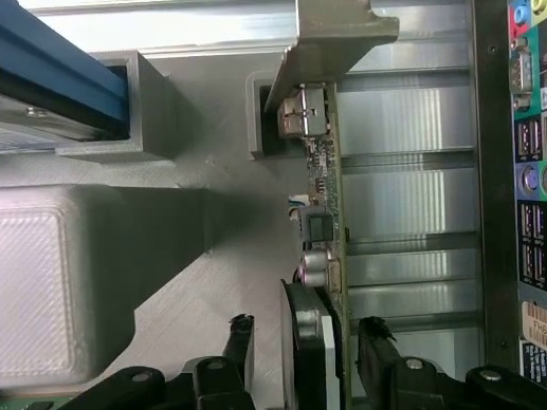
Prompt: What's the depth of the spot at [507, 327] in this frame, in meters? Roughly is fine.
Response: Roughly 0.18 meters

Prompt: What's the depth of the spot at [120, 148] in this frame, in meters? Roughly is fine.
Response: Roughly 0.16 meters

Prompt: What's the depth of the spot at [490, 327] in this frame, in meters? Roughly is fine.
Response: Roughly 0.19 meters

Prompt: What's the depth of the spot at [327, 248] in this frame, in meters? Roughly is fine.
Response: Roughly 0.13 meters

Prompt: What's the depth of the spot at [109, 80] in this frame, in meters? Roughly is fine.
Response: Roughly 0.14 meters

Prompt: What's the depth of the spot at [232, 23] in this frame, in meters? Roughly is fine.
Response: Roughly 0.20 meters

